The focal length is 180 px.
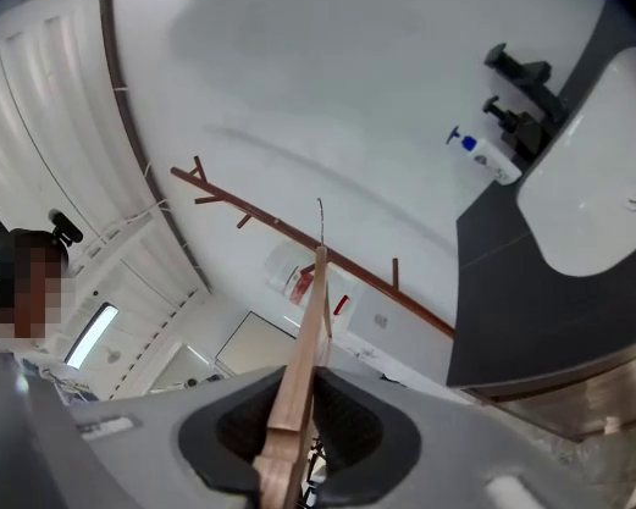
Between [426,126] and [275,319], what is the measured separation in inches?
93.85

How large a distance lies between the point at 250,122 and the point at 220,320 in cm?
302.3

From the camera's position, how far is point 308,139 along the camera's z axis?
1.826 ft

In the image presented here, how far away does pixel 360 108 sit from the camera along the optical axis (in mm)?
426

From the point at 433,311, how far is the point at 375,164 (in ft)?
2.35

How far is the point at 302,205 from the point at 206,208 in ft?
2.75

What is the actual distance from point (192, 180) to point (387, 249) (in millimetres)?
774

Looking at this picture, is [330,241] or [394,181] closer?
[394,181]

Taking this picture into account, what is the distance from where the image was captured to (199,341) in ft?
8.19

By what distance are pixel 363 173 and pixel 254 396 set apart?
60.8 cm

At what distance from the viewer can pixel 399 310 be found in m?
0.79

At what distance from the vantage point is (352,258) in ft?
2.74

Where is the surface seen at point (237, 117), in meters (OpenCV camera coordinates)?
(-0.297, -0.532, 0.594)

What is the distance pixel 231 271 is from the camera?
185.3 cm

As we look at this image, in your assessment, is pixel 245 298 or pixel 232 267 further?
pixel 245 298

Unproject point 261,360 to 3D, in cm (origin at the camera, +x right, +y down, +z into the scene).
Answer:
(-76.3, 144.9, 220.3)

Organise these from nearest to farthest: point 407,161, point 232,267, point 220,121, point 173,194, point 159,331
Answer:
point 407,161 < point 220,121 < point 173,194 < point 232,267 < point 159,331

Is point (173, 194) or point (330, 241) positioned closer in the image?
point (330, 241)

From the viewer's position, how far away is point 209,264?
2120 mm

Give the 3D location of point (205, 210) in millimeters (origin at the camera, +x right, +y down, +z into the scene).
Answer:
(-814, -338, 1211)

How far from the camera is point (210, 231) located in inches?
55.87

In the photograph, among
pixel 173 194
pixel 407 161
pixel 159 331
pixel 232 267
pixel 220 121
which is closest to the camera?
pixel 407 161

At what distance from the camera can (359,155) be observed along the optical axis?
52.2 centimetres
